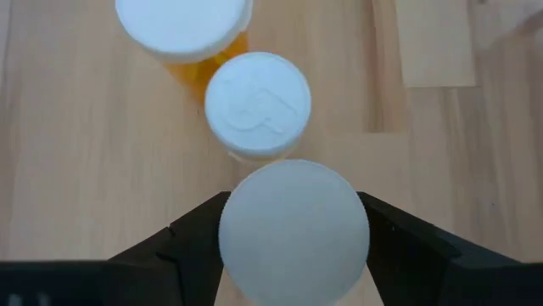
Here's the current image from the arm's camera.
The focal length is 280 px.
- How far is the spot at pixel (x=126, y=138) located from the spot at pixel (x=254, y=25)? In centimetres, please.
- 9.8 centimetres
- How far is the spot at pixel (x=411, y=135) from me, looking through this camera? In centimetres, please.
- 15.1 centimetres
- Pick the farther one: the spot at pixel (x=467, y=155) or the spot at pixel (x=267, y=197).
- the spot at pixel (x=467, y=155)
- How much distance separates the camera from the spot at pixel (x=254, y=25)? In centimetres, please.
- 16.1 centimetres
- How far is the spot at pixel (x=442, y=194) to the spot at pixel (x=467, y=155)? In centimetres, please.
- 2.6 centimetres
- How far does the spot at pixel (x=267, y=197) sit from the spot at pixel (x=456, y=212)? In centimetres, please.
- 12.1 centimetres
